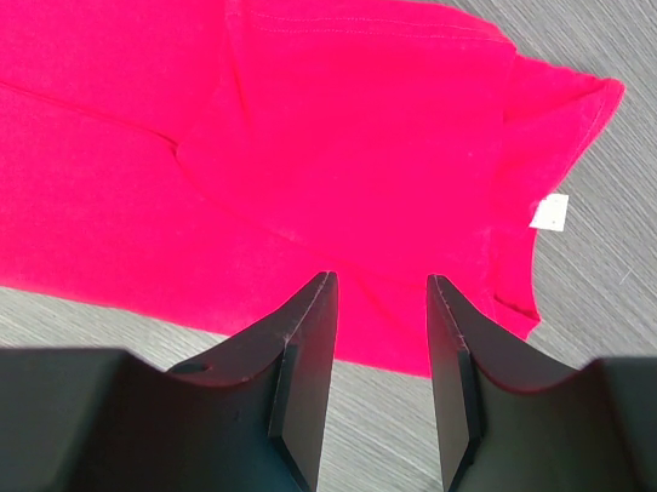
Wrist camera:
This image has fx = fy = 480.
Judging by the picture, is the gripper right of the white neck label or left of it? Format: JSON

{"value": "left"}

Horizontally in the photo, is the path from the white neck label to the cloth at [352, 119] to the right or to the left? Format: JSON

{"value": "left"}

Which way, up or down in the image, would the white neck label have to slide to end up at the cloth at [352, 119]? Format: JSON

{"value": "up"}

